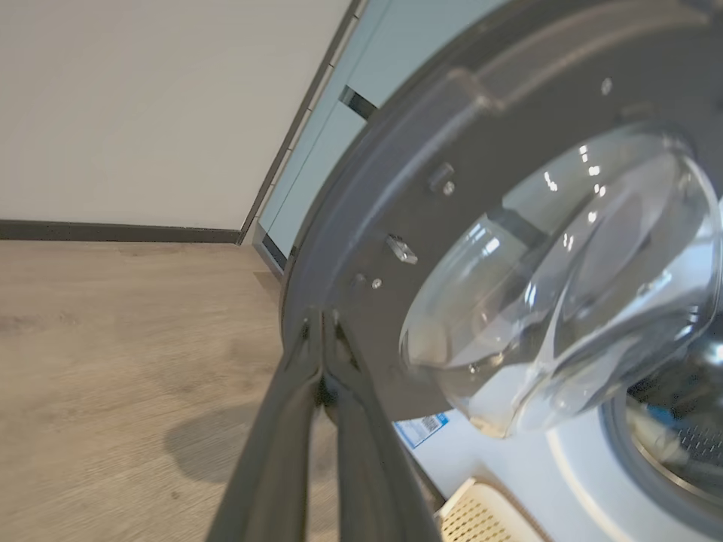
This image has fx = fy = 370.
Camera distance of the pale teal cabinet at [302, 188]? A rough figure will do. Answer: 89 cm
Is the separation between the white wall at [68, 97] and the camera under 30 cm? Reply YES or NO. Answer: NO
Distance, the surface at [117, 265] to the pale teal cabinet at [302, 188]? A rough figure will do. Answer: 46 cm
